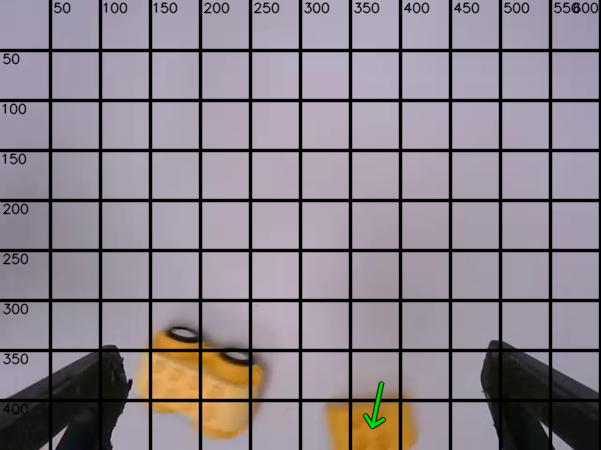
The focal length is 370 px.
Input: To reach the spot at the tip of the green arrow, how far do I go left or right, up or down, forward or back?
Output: right 4.8 cm, down 15.9 cm, forward 9.7 cm
